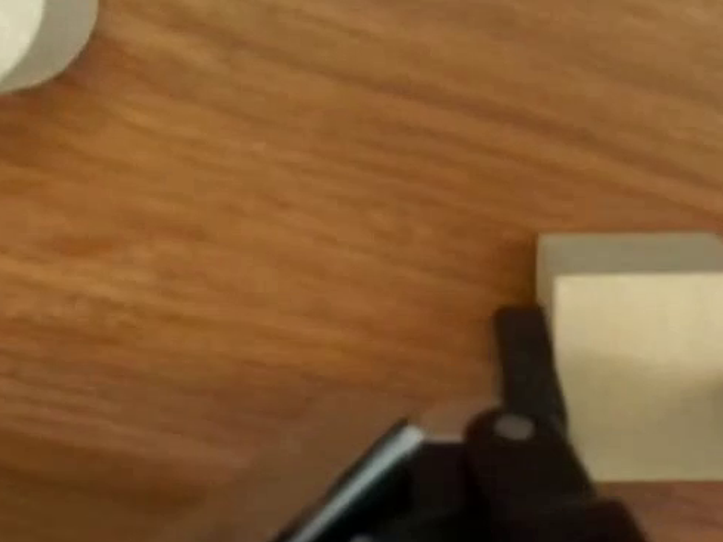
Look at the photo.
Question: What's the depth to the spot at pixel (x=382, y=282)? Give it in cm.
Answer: Around 17.2 cm.

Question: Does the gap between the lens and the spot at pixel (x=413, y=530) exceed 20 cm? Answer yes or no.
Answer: No.

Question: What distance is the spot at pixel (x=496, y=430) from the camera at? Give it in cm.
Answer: Around 12.5 cm.

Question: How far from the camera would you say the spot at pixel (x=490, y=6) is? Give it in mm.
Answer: Around 163 mm.

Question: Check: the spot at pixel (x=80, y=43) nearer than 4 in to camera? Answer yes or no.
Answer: No.

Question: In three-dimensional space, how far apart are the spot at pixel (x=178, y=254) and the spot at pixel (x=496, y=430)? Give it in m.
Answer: Around 0.067 m.

